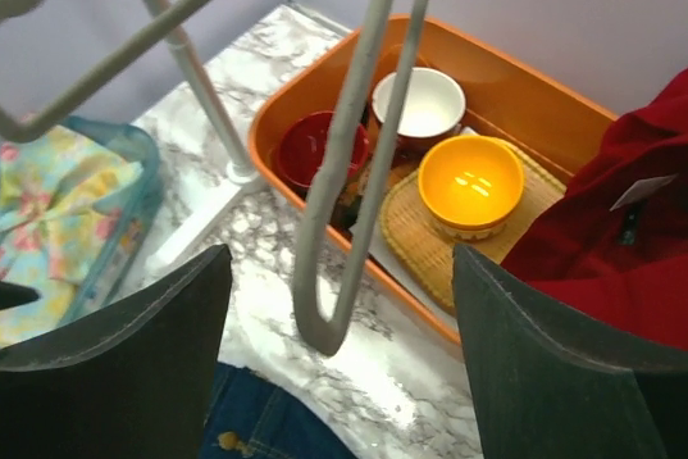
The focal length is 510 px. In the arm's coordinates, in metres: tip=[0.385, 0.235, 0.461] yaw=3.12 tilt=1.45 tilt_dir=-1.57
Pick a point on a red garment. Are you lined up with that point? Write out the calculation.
Red garment: pixel (686, 289)
Where the gripper would land if lowered vertically: (411, 442)
Gap right in the picture ≈ 0.122 m
Gap up in the picture ≈ 0.006 m
Picture right, in the arm's axes = (cos(yaw), sin(yaw)) = (cos(3.12), sin(3.12)) = (-1.000, 0.022)
Picture up, in the arm's axes = (-sin(yaw), cos(yaw)) = (-0.022, -1.000)
Move = gap right * picture right + gap up * picture up = 0.122 * (-1.000, 0.022) + 0.006 * (-0.022, -1.000) = (-0.122, -0.003) m
Target = tip + move = (0.385, 0.235) + (-0.122, -0.003) = (0.263, 0.232) m
Length of the move = sqrt((-0.122)^2 + (-0.003)^2) = 0.122 m
Lined up (within 0.02 m)? 0.122 >= 0.02, so no
